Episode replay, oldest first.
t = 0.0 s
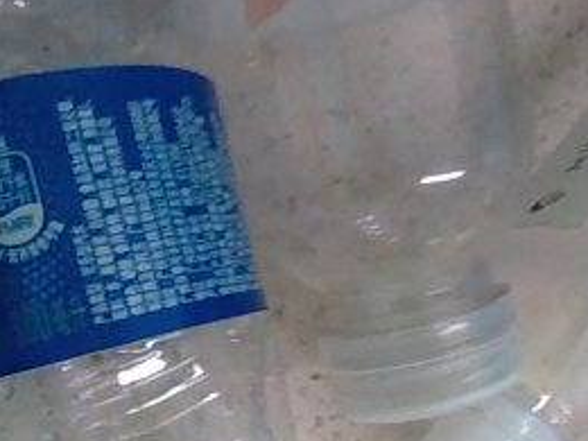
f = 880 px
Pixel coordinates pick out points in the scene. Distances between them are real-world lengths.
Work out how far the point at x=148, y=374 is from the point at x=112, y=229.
About 2.2 cm.

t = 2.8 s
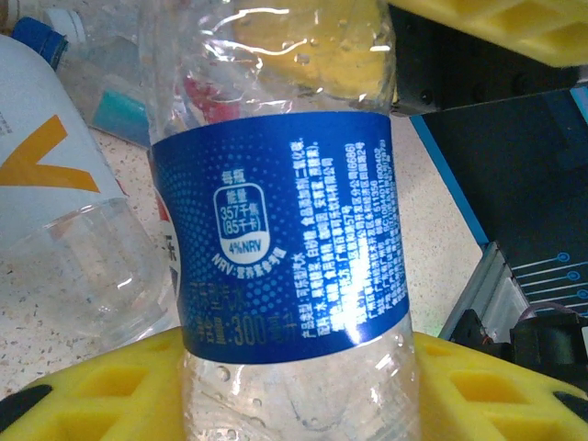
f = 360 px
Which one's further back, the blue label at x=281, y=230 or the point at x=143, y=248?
The point at x=143, y=248.

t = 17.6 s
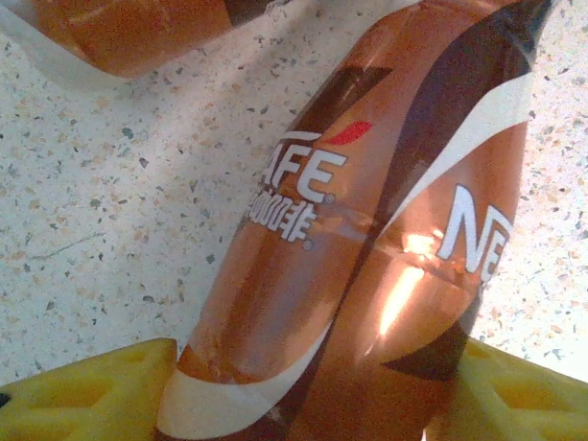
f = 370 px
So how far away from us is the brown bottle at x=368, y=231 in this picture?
About 6.1 cm.

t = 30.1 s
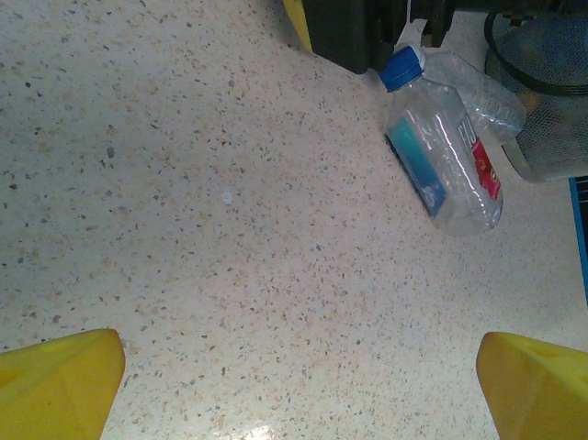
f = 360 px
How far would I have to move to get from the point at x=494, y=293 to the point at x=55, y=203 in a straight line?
About 40.4 cm.

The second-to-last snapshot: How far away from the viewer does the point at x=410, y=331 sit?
About 6.0 cm.

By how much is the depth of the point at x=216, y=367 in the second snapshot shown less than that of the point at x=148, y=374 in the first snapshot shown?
6.8 cm.

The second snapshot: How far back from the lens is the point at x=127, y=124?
About 24.7 cm.

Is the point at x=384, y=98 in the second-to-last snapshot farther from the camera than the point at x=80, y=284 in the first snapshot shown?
No.

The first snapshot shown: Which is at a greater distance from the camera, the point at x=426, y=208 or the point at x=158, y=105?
The point at x=426, y=208.

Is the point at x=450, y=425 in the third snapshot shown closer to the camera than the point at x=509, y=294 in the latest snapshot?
Yes.

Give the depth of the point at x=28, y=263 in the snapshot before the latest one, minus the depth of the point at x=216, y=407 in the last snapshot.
-5.4 cm.

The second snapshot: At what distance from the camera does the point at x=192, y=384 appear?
About 6.6 cm.

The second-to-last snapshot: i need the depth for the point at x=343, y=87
About 7.2 cm.

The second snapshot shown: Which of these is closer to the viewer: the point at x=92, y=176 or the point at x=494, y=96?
The point at x=494, y=96.

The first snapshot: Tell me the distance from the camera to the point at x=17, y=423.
About 13.2 cm.

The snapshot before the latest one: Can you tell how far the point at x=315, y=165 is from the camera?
About 6.7 cm.

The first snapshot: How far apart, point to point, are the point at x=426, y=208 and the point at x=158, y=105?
About 5.8 cm.

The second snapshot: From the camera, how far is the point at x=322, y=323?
About 6.0 cm.

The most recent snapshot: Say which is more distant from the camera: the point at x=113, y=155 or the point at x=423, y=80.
The point at x=423, y=80.

